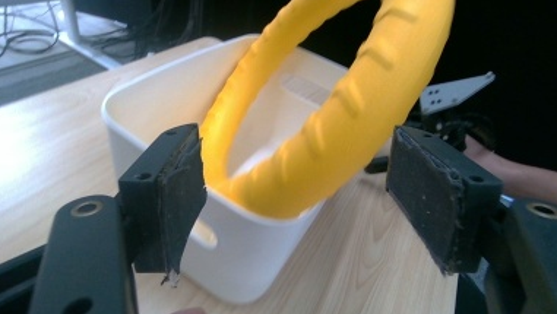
Input: Figure out whether point (331, 183) or point (519, 94) is nearer the camera.
Output: Of point (519, 94) and point (331, 183), the camera is closer to point (331, 183).
Input: How far back from the lens is point (328, 192)? Answer in cm.
Output: From where the picture was taken, point (328, 192) is about 18.4 centimeters away.
Input: For this image, determine the depth of point (474, 6). Answer in cm.
Output: The z-distance from the camera to point (474, 6) is 106.4 centimeters.
Input: What is the distance between the camera and point (470, 59)? Answer in cm.
Output: From the lens, point (470, 59) is about 115.1 centimeters away.
Input: Which has the larger depth value, point (505, 238) or point (393, 85)?
Output: Of point (505, 238) and point (393, 85), the one with the larger depth is point (393, 85).
Input: How far are point (519, 94) and point (474, 6) from each other? Answer in cm.
Output: The real-world distance between point (519, 94) and point (474, 6) is approximately 35.3 centimeters.
